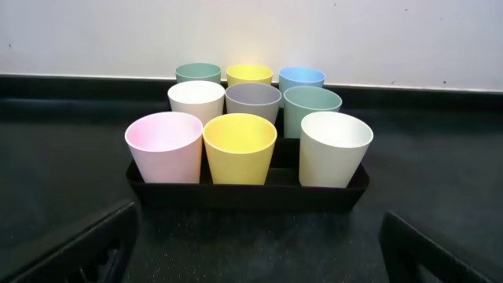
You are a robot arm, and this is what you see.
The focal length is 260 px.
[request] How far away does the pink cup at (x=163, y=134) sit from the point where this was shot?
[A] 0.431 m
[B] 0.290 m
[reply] B
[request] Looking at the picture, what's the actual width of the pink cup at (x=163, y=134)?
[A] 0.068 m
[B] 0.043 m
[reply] A
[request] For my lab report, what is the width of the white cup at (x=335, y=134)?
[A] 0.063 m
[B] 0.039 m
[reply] A
